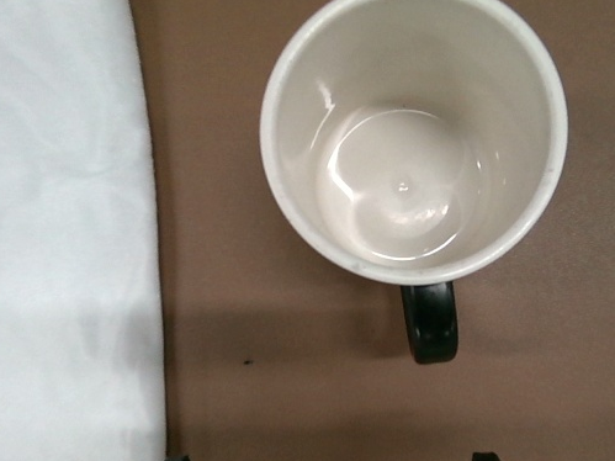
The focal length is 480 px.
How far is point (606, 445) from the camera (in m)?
0.224
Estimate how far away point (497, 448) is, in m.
0.229
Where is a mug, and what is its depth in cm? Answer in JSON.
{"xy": [414, 112], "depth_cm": 22.8}
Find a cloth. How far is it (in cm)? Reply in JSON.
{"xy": [67, 427], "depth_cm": 23.6}
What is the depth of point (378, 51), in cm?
17.9
